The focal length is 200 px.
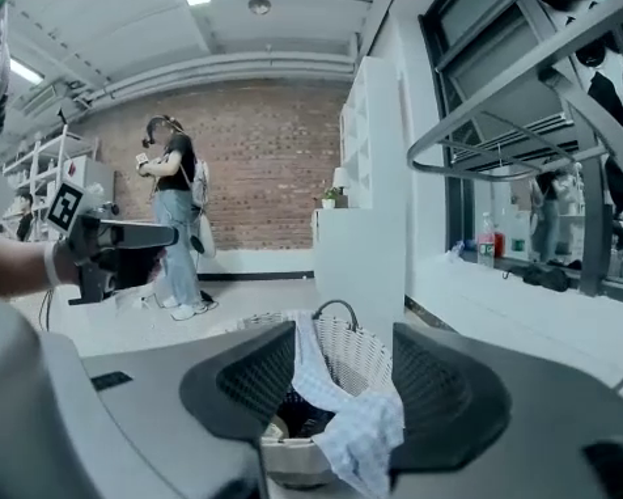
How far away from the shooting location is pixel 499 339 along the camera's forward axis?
56.4 centimetres

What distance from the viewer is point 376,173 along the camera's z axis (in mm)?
1157

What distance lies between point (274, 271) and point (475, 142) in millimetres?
2373

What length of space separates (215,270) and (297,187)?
139.3 centimetres

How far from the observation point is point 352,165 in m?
1.80

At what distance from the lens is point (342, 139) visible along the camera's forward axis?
196.5 cm

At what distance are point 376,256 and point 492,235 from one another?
712 mm

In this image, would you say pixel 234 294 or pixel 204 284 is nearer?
pixel 234 294

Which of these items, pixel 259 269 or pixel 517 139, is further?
pixel 259 269

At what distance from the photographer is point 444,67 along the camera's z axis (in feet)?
2.97

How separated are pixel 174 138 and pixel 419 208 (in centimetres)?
185.5

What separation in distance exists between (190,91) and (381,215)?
9.581 feet

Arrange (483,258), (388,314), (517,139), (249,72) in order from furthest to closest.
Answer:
(249,72), (388,314), (483,258), (517,139)

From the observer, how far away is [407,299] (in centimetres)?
136.5

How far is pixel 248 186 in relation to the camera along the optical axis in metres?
2.23

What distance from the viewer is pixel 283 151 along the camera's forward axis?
2177 mm

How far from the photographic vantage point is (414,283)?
1.29 m

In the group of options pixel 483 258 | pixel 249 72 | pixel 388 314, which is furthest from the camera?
pixel 249 72

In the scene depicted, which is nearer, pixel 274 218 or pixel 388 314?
pixel 388 314

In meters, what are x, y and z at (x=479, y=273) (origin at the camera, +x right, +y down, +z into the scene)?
(0.933, 0.158, 0.880)

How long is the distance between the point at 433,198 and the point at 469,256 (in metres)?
0.47

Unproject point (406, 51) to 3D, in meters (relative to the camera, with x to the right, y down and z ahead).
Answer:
(0.691, -1.539, 0.986)

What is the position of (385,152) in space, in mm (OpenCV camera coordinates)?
(474, -633, 1137)
